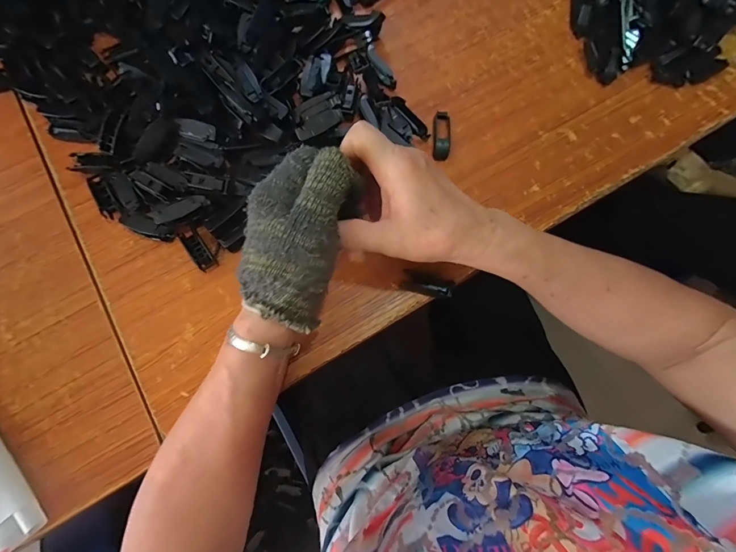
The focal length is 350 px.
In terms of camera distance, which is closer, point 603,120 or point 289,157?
point 289,157

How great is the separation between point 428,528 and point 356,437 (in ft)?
0.59

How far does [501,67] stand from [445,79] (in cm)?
6.8

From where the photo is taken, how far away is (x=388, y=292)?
0.34 metres

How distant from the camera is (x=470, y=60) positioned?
1.324ft

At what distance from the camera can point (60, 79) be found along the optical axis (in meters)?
0.37

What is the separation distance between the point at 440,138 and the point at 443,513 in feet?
1.11

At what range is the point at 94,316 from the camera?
328 millimetres

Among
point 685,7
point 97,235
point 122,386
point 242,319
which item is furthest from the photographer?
point 685,7

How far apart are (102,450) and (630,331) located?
454 mm

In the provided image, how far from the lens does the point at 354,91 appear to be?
37.5cm

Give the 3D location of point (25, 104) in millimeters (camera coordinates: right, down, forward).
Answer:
(-369, -185, 377)

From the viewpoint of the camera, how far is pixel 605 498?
0.743 feet

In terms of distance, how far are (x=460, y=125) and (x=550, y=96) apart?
4.39 inches

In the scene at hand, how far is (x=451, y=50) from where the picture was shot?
40.6 cm

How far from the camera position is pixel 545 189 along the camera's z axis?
363 mm

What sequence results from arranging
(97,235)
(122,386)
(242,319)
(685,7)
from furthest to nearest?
(685,7)
(97,235)
(122,386)
(242,319)

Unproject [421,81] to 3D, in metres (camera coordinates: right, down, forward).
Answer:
(0.060, -0.221, 0.397)

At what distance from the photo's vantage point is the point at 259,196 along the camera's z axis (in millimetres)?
243

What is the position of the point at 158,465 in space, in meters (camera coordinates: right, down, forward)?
(-0.147, 0.133, 0.244)

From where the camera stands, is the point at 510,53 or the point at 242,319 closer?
the point at 242,319

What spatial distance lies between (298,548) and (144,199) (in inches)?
25.23
